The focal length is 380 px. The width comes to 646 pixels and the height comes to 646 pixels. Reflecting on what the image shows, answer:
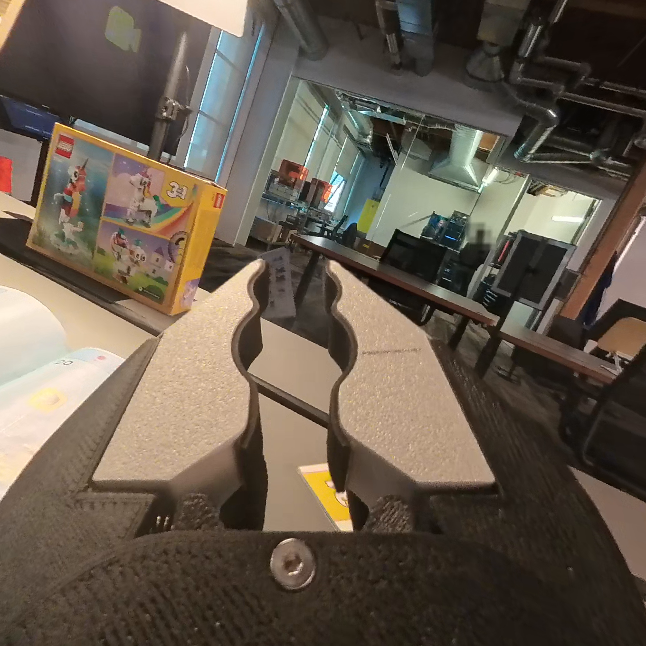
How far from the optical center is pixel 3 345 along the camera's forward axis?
0.213 metres

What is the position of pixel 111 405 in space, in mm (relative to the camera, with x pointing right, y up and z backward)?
(-44, -16, -76)

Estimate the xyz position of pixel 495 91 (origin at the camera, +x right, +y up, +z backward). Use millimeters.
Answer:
(1881, 2597, -4256)

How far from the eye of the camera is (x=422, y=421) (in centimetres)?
7.7

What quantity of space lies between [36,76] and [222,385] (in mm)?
1854

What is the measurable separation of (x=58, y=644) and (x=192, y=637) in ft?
0.050

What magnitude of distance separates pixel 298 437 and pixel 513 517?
231mm

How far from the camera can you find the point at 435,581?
5.2 centimetres

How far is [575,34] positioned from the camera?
3.506m

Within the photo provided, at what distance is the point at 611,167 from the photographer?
14.383 feet

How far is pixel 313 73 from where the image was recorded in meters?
4.721

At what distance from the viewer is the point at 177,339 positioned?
0.093m

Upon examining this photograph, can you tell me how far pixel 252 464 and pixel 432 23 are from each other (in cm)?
426.4

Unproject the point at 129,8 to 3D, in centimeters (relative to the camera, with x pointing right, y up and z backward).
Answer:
(-83.4, 134.5, -148.5)

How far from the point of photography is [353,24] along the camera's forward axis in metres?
4.547

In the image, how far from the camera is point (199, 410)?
76 mm

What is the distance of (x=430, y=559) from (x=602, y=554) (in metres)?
0.026
